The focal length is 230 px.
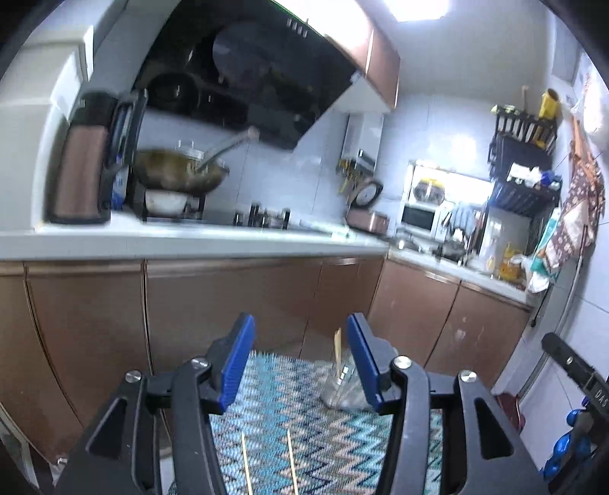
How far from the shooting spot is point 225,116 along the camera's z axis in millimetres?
824

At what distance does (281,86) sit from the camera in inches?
29.46

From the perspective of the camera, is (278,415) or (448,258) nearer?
(278,415)

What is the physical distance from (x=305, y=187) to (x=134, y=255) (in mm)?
1214

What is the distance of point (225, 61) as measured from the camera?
1.695 ft

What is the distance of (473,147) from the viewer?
4.198 ft

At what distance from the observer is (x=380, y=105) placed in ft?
3.821

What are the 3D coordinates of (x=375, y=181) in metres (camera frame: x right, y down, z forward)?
(0.552, -0.558, 1.626)

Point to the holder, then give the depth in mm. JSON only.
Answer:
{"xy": [343, 388], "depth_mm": 460}

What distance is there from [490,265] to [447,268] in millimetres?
551

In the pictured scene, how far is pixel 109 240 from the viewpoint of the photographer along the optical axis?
0.979 feet

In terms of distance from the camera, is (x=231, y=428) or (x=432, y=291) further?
(x=432, y=291)

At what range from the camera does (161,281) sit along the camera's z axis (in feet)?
1.310

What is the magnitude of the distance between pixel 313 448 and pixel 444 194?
1.815 m

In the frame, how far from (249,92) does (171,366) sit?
905 millimetres

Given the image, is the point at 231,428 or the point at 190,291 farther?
the point at 190,291

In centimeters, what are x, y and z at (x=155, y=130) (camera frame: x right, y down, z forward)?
(-58.6, -50.7, 70.2)

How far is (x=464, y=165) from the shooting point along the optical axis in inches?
53.35
